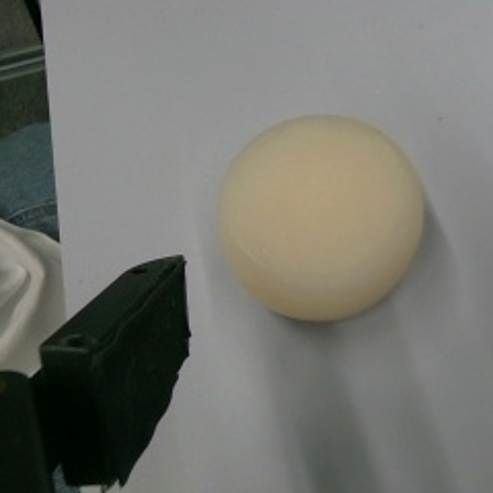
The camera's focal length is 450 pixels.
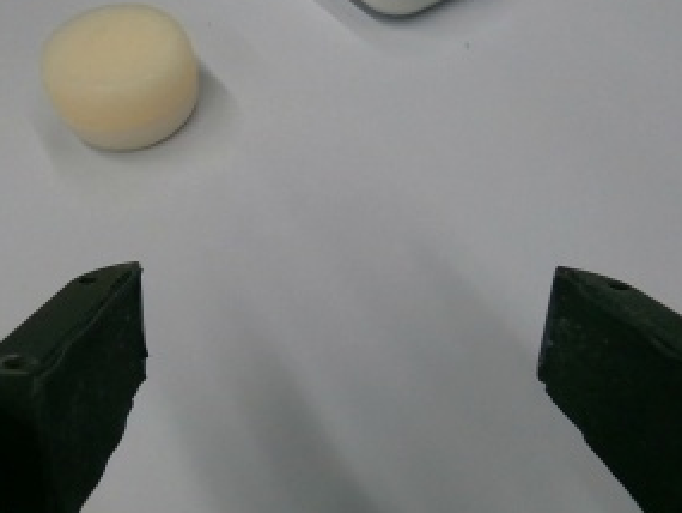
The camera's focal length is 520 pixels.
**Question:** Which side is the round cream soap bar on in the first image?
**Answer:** right

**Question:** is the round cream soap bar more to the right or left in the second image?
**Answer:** left

